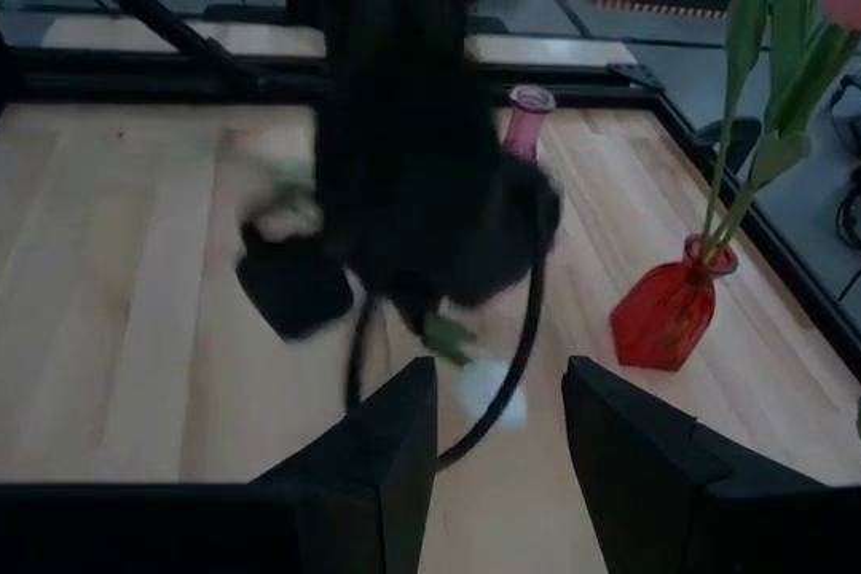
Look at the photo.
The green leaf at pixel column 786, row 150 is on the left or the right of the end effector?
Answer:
For the green leaf at pixel column 786, row 150, it's right.
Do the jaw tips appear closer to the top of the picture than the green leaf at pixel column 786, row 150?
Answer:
No.
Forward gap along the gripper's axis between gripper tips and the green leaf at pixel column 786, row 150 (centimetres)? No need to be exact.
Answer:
13 centimetres in the pointing direction.
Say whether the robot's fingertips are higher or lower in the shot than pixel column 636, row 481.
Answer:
The robot's fingertips are higher in the shot.
